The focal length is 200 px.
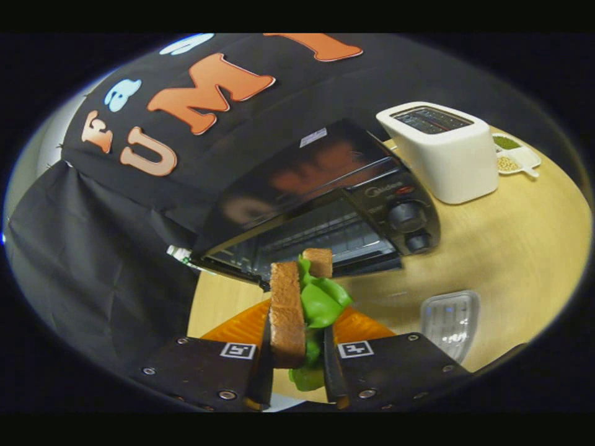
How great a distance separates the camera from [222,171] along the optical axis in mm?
784

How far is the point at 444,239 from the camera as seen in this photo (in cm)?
22.7

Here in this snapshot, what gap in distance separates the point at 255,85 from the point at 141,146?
573mm

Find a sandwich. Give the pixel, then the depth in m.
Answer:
(299,310), 0.097 m

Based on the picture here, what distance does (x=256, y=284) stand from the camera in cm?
40.0

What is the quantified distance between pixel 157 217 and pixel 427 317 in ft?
4.583

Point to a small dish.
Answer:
(515, 155)

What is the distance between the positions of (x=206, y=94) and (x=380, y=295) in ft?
2.426

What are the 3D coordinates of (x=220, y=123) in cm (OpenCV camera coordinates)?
(-25.9, -38.9, 57.5)

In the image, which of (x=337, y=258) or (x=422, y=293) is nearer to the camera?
(x=422, y=293)

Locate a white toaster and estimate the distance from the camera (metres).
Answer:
(440, 152), 0.172 metres

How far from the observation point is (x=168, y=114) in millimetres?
510

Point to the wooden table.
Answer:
(515, 248)

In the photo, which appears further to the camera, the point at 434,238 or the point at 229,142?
the point at 229,142

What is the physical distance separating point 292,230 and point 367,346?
0.358 meters

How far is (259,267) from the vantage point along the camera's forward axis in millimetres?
413

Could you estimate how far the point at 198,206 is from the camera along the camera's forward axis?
40.00 inches

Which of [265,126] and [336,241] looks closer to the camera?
[336,241]

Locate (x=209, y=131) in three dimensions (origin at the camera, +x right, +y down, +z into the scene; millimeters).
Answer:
(-309, -376, 600)

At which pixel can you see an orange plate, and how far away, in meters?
[243,325], 0.094 meters

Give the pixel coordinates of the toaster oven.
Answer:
(323, 210)

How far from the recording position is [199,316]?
585mm

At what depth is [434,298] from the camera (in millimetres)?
187
